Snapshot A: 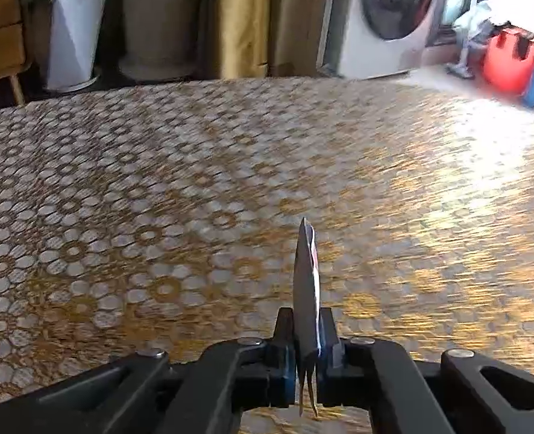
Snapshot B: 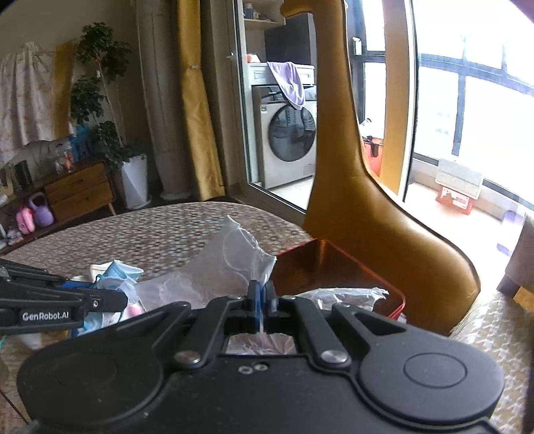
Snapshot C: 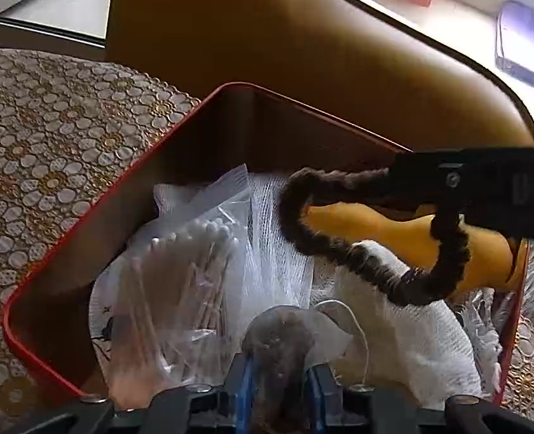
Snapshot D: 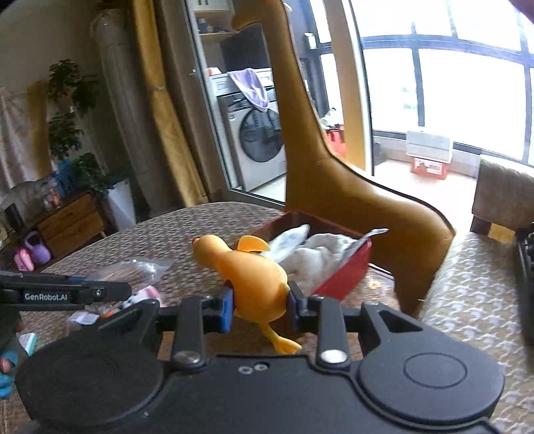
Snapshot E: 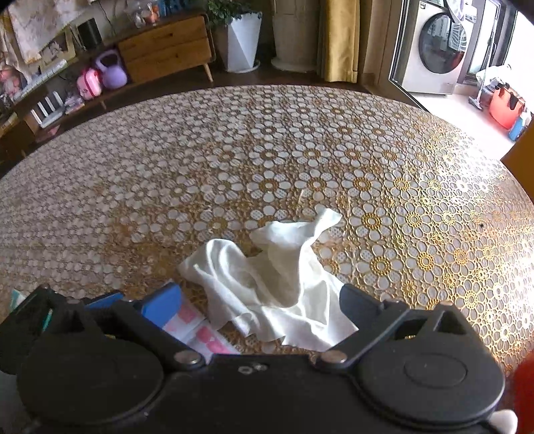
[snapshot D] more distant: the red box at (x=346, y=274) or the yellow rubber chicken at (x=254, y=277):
the red box
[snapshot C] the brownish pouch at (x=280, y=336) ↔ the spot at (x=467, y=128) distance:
17.4 inches
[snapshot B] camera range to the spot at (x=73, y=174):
51.3 inches
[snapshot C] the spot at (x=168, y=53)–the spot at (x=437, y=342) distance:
21.5 inches
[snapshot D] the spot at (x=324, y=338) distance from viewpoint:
2.8 inches
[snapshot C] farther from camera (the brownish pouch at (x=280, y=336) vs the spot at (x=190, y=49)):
the spot at (x=190, y=49)
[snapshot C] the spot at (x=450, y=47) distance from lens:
20.1 inches
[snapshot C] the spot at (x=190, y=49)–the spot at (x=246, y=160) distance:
14.2 inches
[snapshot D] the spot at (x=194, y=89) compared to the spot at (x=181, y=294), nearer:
the spot at (x=181, y=294)
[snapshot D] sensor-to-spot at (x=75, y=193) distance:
58.5 inches
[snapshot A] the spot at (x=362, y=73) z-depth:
67.9 inches
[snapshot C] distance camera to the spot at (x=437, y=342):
5.7 inches
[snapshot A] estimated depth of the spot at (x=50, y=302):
8.7 inches
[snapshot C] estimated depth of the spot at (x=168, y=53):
23.2 inches
